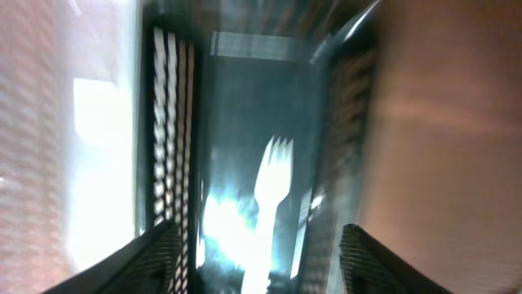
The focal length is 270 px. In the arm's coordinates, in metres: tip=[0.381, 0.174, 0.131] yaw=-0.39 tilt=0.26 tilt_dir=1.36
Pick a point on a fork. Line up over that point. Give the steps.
Fork: pixel (274, 175)
Where the gripper would land: (267, 157)
Error right in the image ≈ 0.007 m
Error up in the image ≈ -0.015 m
Image right, in the arm's axes = (cos(yaw), sin(yaw)) = (cos(-0.39), sin(-0.39)) = (0.925, -0.380)
Image up, in the arm's axes = (-sin(yaw), cos(yaw)) = (0.380, 0.925)
Move = error right × image right + error up × image up = 0.007 × (0.925, -0.380) + (-0.015) × (0.380, 0.925) = (0.001, -0.017) m
New position = tip + move = (0.381, 0.174) + (0.001, -0.017) = (0.382, 0.157) m
Length of the move = √(0.001² + (-0.017)²) = 0.017 m
Lined up before moving (within 0.02 m)? 0.017 < 0.02, so yes
